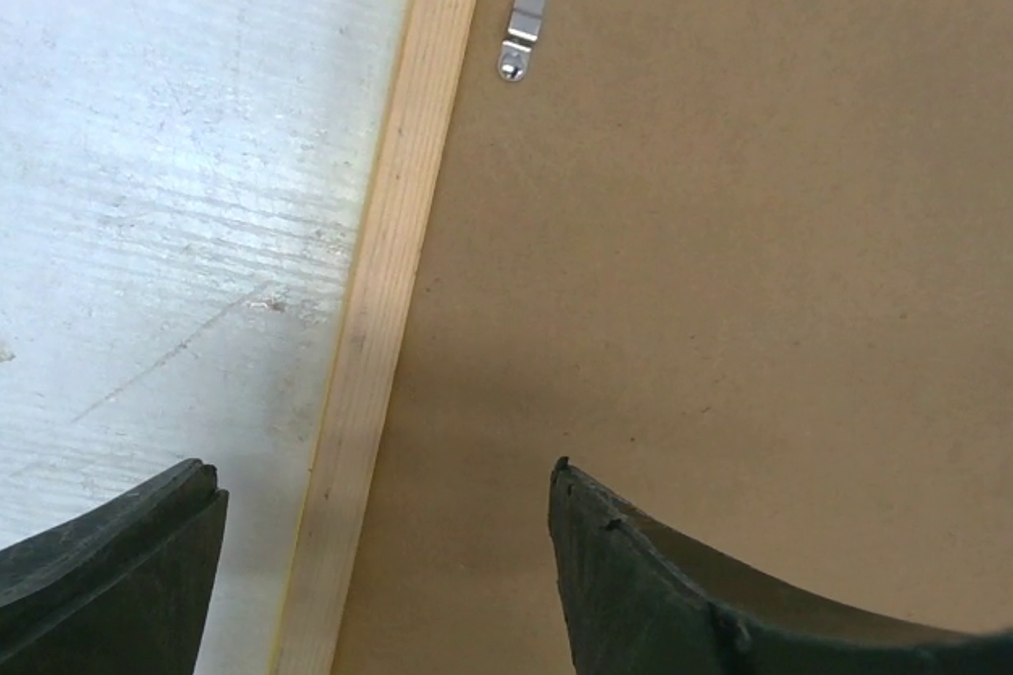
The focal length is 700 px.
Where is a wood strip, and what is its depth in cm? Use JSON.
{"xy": [321, 594], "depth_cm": 18.9}
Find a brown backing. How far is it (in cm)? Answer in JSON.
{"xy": [754, 306], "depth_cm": 19.2}
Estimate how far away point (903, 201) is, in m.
0.192
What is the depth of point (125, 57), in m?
0.172
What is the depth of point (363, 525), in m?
0.189
